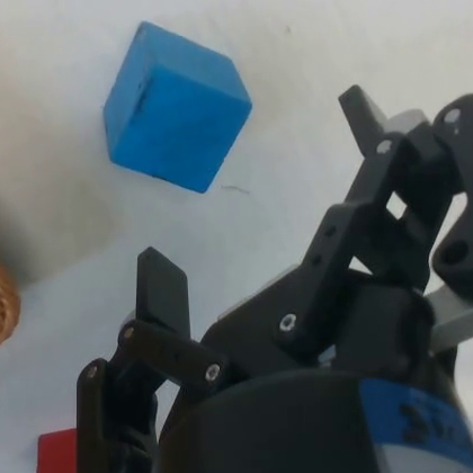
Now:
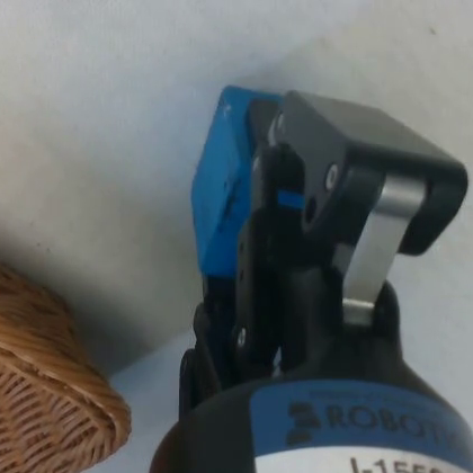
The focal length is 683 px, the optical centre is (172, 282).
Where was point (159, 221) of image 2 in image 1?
[63, 151]
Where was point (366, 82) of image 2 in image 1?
[239, 59]
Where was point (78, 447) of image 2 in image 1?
out of view
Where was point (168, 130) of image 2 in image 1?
[85, 68]
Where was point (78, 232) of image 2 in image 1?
out of view
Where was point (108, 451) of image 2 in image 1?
out of view
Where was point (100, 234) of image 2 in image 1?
[10, 156]
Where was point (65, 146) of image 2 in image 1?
out of view
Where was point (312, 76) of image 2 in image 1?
[201, 45]
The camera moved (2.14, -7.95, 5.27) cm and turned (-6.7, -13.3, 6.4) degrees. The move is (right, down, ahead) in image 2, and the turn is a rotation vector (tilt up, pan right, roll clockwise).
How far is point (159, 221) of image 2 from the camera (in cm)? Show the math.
Same point in image 1: (63, 151)
Lens distortion: small
Without the rotation = (63, 151) rotated by (6.7, 13.3, -6.4) degrees = (203, 72)
Disparity in y = 72 - 221 = -149 px
Pixels from centre = 72 - 282 = -210 px
Depth = (focal length * move down - pixels from centre * move ahead) / disparity = (683 * (-7.95) - (-210) * 5.27) / (-149) = (-5429.85 - (-1106.7)) / (-149) = -4323.15 / (-149) = 29.0 cm
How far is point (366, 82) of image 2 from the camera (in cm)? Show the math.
Same point in image 1: (239, 59)
Lens distortion: small
Without the rotation = (239, 59) rotated by (6.7, 13.3, -6.4) degrees = (380, -63)
Disparity in y = -63 - 82 = -145 px
Pixels from centre = -63 - 282 = -345 px
Depth = (focal length * move down - pixels from centre * move ahead) / disparity = (683 * (-7.95) - (-345) * 5.27) / (-145) = (-5429.85 - (-1818.15)) / (-145) = -3611.7 / (-145) = 24.9 cm
